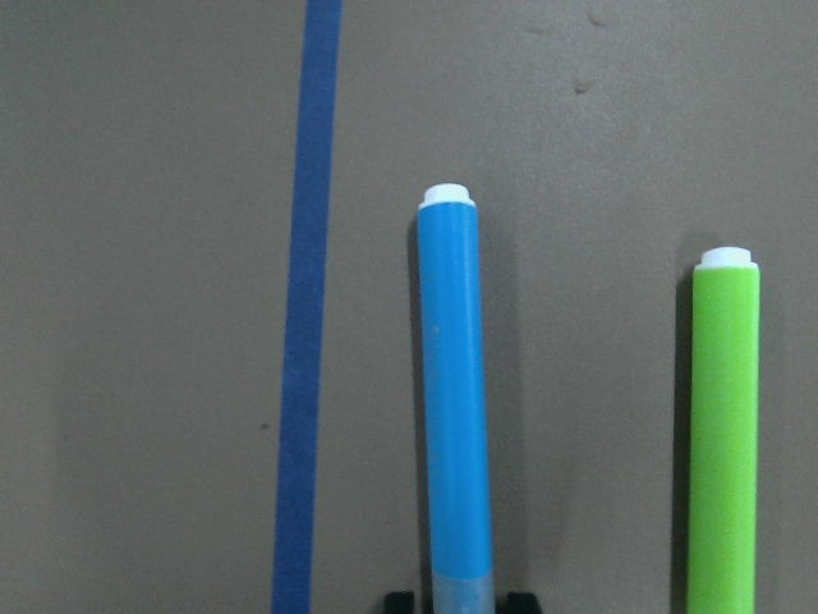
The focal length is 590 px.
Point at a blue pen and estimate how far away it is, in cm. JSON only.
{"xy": [447, 216], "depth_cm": 15.0}
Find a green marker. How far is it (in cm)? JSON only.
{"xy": [725, 278], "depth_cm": 15.1}
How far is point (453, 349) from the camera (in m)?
0.147
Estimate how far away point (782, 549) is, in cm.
15.7
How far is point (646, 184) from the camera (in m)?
0.166
